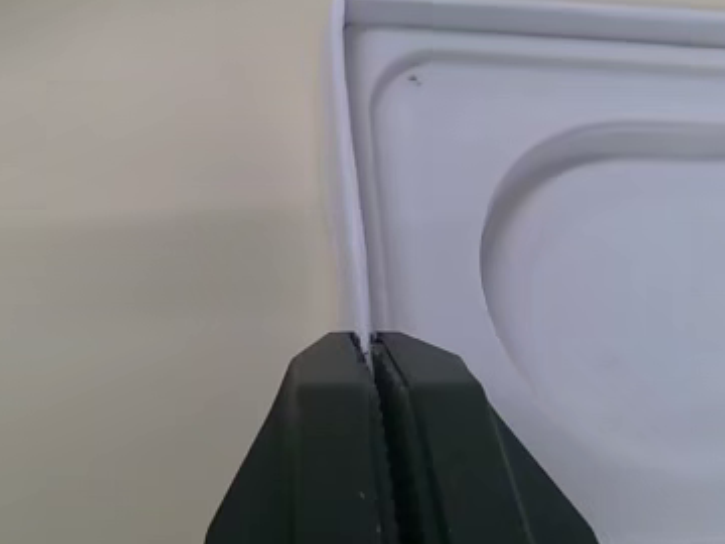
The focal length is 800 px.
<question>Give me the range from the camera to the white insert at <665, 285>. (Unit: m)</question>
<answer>0.120 m</answer>
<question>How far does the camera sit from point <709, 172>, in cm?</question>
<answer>13.2 cm</answer>
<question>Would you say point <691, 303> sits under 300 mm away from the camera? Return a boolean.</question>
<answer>True</answer>
